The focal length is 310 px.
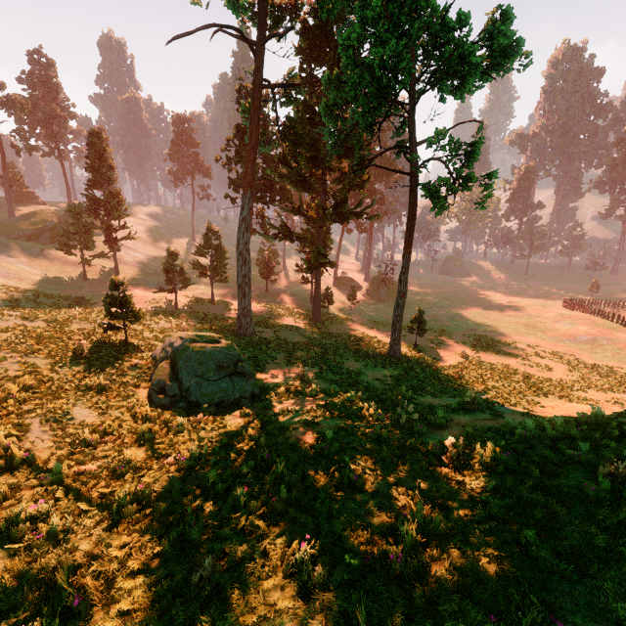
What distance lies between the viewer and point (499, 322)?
41.2 m

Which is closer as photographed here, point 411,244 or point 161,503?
point 161,503

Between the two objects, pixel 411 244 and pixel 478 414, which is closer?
pixel 478 414

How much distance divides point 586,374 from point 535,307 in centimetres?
2396

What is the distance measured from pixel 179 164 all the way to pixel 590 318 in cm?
7170

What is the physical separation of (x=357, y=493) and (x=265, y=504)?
1.74m

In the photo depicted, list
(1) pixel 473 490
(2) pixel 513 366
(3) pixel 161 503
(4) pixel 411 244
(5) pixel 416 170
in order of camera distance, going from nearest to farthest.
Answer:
(1) pixel 473 490 → (3) pixel 161 503 → (5) pixel 416 170 → (4) pixel 411 244 → (2) pixel 513 366

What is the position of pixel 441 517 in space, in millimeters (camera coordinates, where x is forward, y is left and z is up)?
(4863, -1999, -3184)

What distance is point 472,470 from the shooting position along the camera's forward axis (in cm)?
633

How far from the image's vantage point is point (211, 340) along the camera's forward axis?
40.4 feet

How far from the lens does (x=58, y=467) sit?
261 inches

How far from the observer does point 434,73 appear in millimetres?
16922

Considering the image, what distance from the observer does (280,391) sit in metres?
13.3

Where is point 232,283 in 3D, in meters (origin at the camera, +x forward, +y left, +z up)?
(54.94, 14.16, 5.24)

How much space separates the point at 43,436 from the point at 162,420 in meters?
2.87

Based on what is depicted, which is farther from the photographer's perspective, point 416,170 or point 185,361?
point 416,170

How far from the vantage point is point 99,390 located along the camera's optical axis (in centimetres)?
1149

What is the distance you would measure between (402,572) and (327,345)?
65.3 feet

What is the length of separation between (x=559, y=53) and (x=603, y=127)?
72.0 feet

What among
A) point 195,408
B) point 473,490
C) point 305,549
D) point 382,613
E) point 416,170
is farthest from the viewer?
point 416,170

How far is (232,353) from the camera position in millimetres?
12445

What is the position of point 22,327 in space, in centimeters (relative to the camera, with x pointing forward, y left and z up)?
(1555, 1441, -70)

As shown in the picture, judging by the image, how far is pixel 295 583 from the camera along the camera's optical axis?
4.05 m
